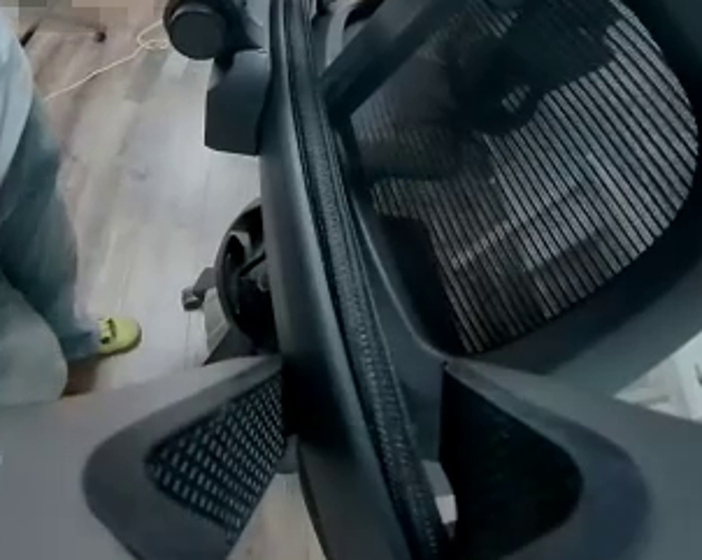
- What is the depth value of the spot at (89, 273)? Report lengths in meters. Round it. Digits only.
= 1.1
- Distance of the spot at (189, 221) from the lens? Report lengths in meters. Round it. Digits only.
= 1.3
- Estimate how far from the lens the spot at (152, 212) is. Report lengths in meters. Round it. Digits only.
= 1.3
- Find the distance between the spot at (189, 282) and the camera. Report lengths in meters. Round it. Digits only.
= 1.2
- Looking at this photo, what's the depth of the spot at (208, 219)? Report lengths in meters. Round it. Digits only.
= 1.4
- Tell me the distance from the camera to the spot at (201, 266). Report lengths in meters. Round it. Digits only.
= 1.3
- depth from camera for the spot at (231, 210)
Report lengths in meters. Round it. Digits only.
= 1.4
